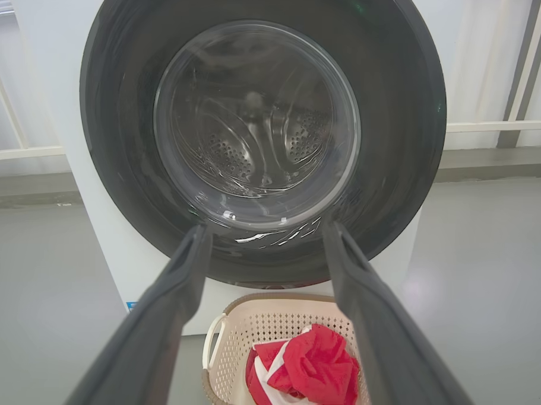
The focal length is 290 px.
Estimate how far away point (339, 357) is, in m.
0.497
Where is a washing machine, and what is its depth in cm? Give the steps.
Location: (244, 89)
Endpoints: (67, 156), (440, 156)
Apparent size = 440 - 67 = 373 px
Real size ≈ 53.8 cm
Distance from the camera = focal length × real size / apparent size = 290 × 53.8 / 373 = 41.8 cm
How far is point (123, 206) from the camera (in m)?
0.454
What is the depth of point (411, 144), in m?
0.395
